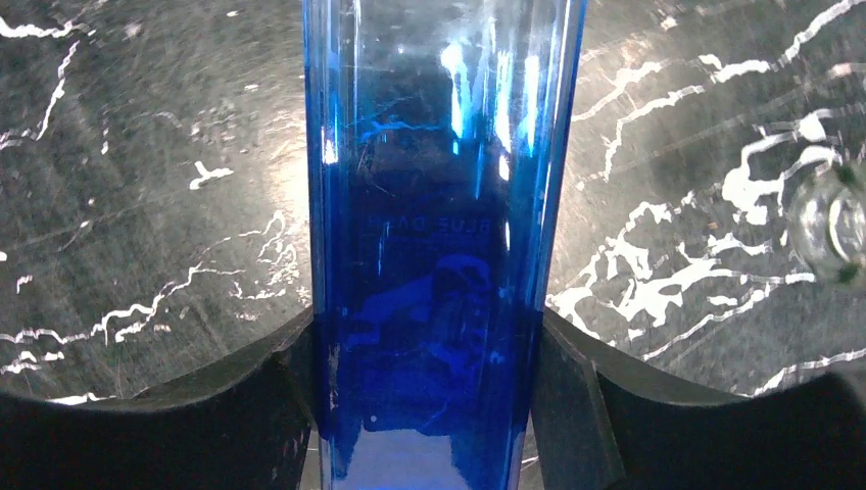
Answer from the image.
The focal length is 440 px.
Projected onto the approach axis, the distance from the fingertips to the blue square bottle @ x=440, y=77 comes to 1 cm.
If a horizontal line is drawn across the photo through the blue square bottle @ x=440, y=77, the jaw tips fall below it.
